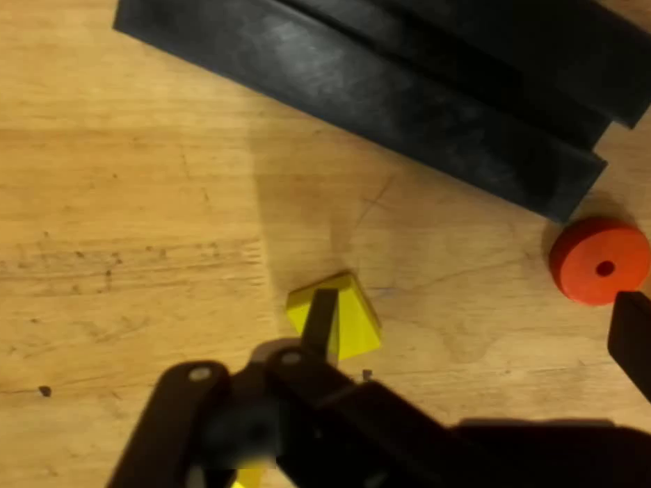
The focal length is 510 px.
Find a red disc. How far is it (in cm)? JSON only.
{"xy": [599, 257], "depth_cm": 19.2}
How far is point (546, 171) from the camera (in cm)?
16.7
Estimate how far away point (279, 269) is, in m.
0.20
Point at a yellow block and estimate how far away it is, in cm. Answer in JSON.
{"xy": [359, 323], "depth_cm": 19.9}
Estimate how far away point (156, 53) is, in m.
0.15
